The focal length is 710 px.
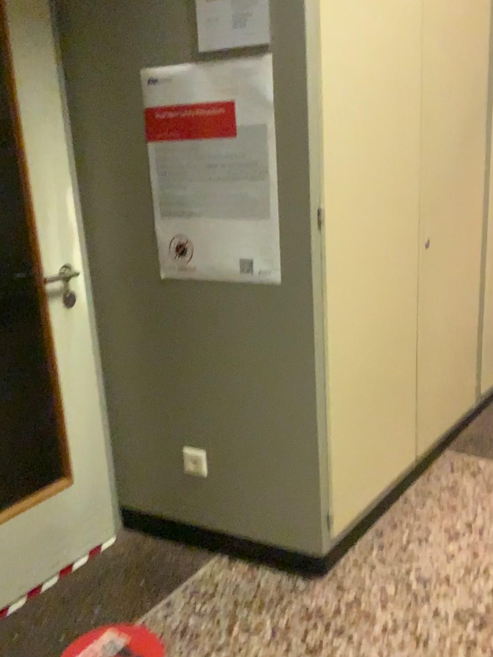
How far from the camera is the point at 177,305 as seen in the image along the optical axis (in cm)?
219

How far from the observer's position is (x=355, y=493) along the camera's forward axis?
2312 millimetres

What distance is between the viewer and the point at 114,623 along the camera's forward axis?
209 centimetres

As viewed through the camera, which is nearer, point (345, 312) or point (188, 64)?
point (188, 64)

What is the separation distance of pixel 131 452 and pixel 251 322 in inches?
28.6

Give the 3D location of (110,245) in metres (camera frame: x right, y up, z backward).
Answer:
(-0.43, 0.26, -2.27)

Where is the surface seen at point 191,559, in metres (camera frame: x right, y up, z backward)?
(-0.19, -0.79, -2.40)

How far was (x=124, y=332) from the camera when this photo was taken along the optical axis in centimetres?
234

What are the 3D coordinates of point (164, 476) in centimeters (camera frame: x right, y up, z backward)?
(-28, -51, -241)

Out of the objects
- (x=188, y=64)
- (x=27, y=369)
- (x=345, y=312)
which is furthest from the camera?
(x=27, y=369)

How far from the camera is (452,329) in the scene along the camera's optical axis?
9.29 feet

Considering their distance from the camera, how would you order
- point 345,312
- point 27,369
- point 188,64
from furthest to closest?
point 27,369 > point 345,312 > point 188,64

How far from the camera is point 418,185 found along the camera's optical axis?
242cm

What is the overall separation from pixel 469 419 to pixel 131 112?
217cm

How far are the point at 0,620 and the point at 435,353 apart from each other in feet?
5.82

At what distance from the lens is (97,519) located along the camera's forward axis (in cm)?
249

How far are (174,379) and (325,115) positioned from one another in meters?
0.94

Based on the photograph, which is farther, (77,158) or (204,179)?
(77,158)

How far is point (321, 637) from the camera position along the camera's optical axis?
1990 millimetres

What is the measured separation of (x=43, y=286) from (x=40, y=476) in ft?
2.29

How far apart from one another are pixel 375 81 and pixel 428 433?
4.51ft

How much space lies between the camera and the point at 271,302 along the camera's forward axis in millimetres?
2018
